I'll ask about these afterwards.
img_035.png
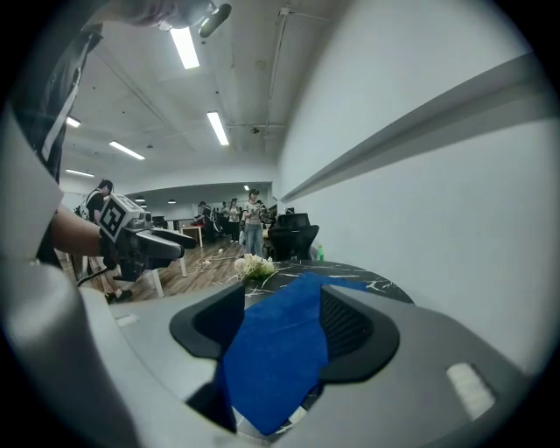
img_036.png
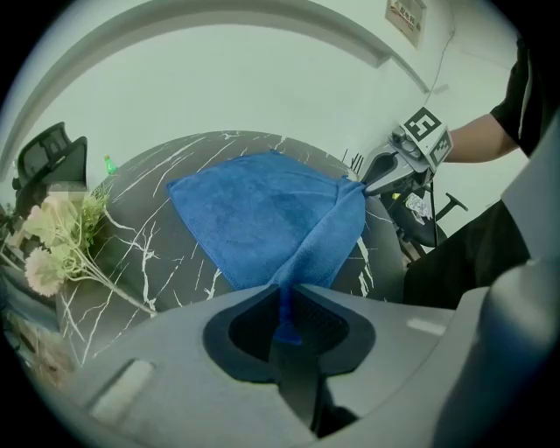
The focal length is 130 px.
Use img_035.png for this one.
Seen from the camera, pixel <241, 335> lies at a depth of 268 millimetres.
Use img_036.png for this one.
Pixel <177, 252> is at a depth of 135 millimetres.
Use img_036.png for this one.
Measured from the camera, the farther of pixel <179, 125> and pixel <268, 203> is pixel <179, 125>.
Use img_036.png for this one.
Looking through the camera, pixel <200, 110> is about 582 millimetres away.
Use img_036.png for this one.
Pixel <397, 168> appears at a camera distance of 187 millimetres.
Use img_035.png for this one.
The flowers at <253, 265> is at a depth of 575 millimetres.
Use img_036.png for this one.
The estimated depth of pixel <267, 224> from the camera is 180 millimetres.
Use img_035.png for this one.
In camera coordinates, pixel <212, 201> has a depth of 4619 millimetres.
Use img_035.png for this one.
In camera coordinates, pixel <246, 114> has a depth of 2391 millimetres.
